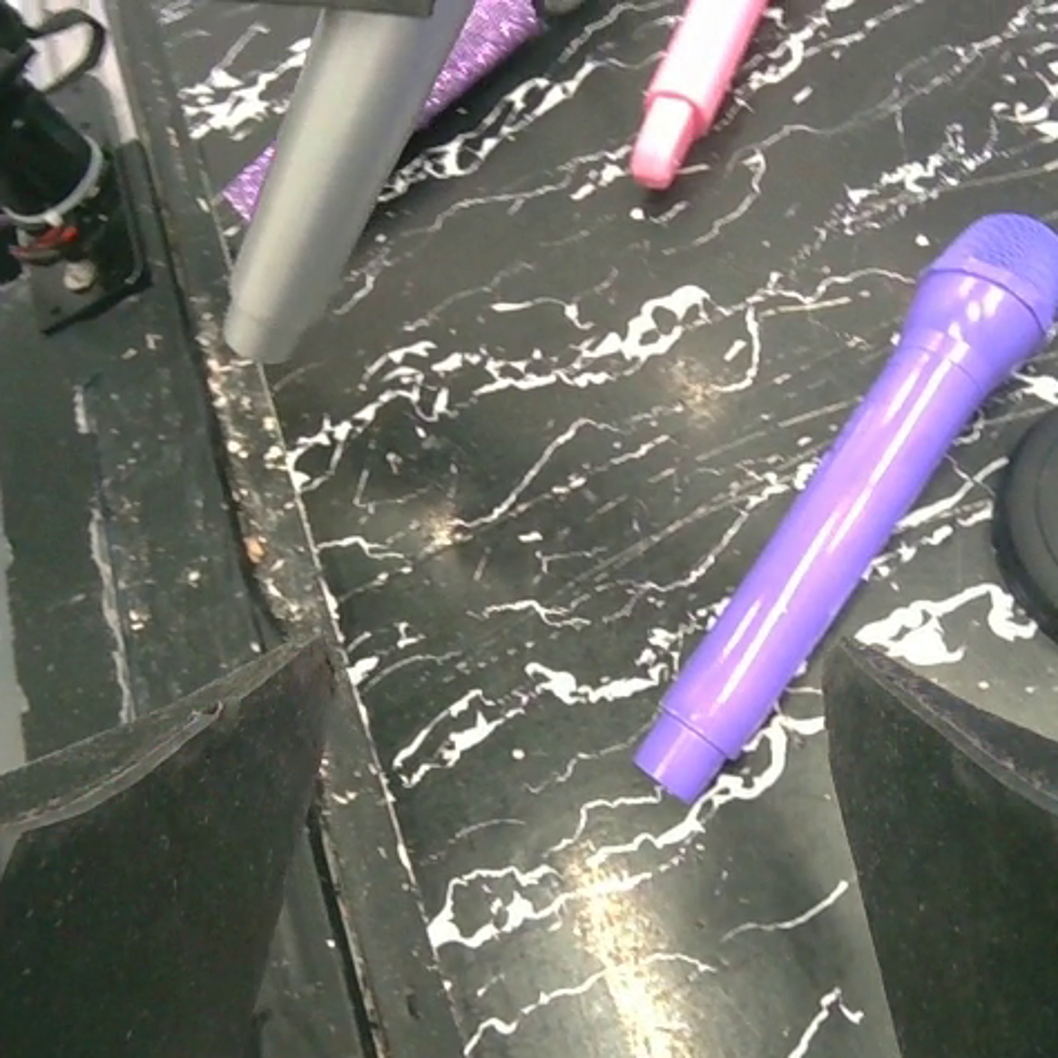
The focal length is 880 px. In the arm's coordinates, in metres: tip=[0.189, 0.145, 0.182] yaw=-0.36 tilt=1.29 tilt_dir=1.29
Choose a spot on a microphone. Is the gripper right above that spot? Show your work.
Microphone: at (989, 295)
Spot straight below the gripper: (692, 788)
Error right in the image ≈ 0.111 m
Error up in the image ≈ 0.153 m
Image right, in the arm's axes = (cos(yaw), sin(yaw)) = (cos(-0.36), sin(-0.36)) = (0.936, -0.352)
Image up, in the arm's axes = (-sin(yaw), cos(yaw)) = (0.352, 0.936)
Move = error right × image right + error up × image up = 0.111 × (0.936, -0.352) + 0.153 × (0.352, 0.936) = (0.158, 0.104) m
Target = tip + move = (0.189, 0.145) + (0.158, 0.104) = (0.347, 0.249) m
Length of the move = √(0.158² + 0.104²) = 0.189 m
Lined up (within 0.02 m)? 0.189 ≥ 0.02, so no
